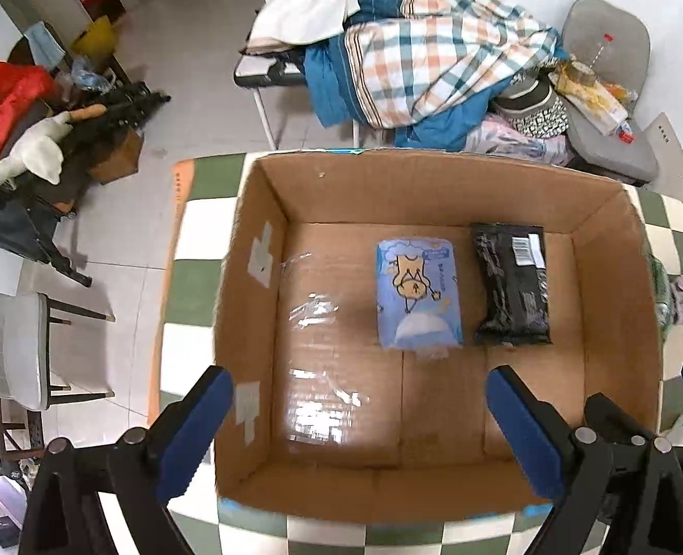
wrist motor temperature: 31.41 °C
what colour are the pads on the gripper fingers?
dark blue
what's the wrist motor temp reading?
The wrist motor temperature reads 31.41 °C.
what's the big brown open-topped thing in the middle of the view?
It's an open cardboard box.
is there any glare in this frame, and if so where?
yes, on the clear tape
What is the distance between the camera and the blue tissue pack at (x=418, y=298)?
~10.0 inches
